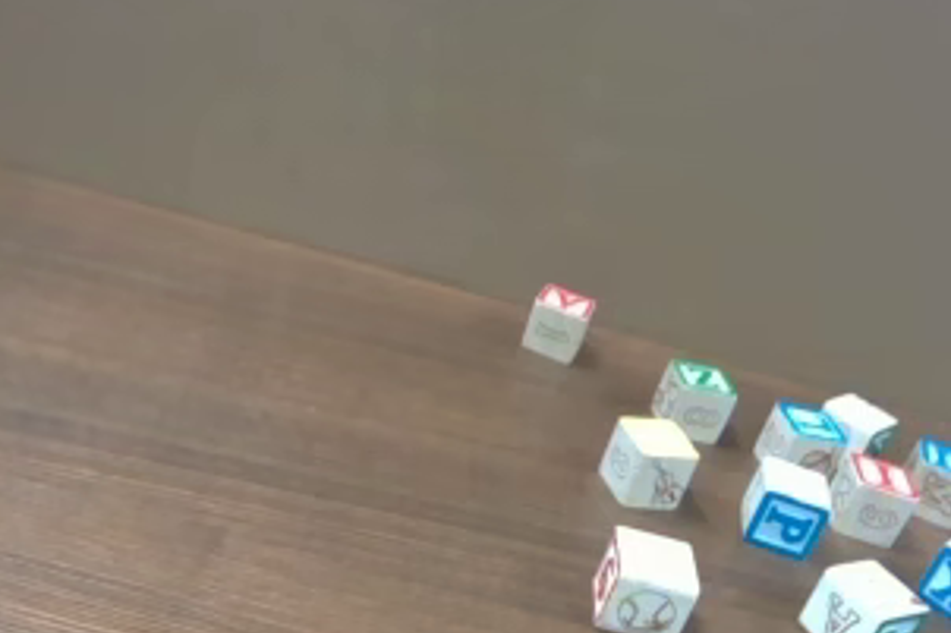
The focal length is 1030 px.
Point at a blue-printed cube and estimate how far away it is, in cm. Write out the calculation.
Position in the image: (782, 518)
Endpoints: (768, 551), (802, 469)
Span in pixels = √((802 - 768)² + (551 - 469)²) = 89 px
Real span ≈ 4.0 cm
Distance = focal length · real span / span in pixels = 1030 · 4.0 / 89 = 46.3 cm
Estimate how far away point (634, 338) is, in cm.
61.8
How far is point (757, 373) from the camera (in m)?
0.619
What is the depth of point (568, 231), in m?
0.590
